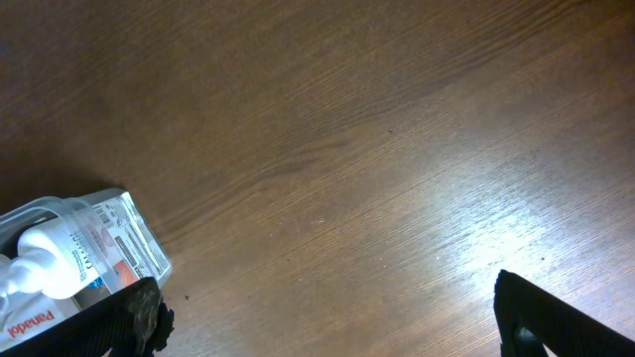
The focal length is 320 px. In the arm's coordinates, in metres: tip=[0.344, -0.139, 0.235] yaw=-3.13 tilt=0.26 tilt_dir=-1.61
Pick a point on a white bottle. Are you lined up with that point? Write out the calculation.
White bottle: at (52, 269)
Going straight down, the gripper lands at: (312, 172)
Error right in the image ≈ -0.199 m
Error up in the image ≈ -0.060 m
Image right, in the arm's axes = (cos(yaw), sin(yaw)) = (cos(-3.13), sin(-3.13)) = (-1.000, -0.012)
Image up, in the arm's axes = (-sin(yaw), cos(yaw)) = (0.012, -1.000)
Move = error right * image right + error up * image up = -0.199 * (-1.000, -0.012) + (-0.060) * (0.012, -1.000) = (0.198, 0.062) m
New position = tip + move = (0.344, -0.139) + (0.198, 0.062) = (0.542, -0.077) m
Distance to move = sqrt(0.198^2 + 0.062^2) = 0.207 m
Lined up (within 0.02 m)? 0.207 >= 0.02, so no
